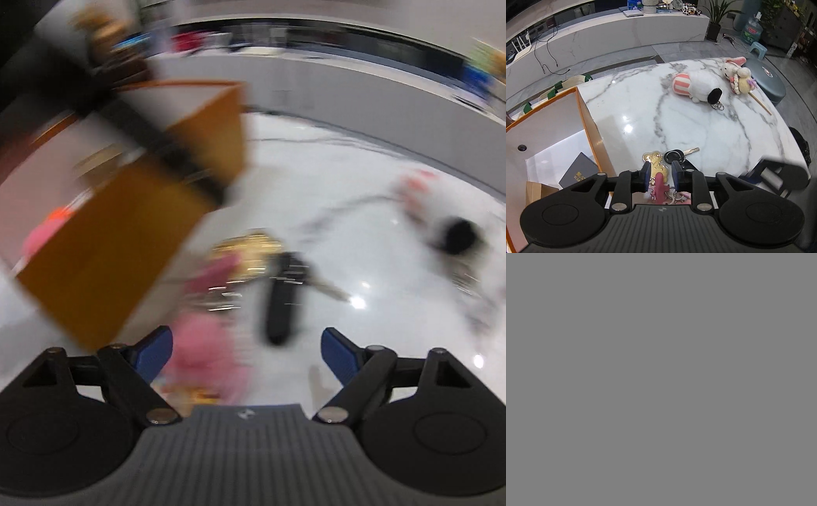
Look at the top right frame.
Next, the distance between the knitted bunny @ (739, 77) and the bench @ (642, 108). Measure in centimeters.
27.9 cm
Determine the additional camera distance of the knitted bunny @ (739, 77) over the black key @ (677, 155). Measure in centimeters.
8.4 cm
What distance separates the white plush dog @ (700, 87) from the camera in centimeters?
29.7 cm
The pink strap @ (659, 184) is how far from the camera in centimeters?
23.2 cm
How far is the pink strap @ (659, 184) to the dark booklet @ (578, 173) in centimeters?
13.8 cm
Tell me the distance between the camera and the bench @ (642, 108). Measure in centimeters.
32.3 cm
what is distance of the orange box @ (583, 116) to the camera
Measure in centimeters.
17.3 cm
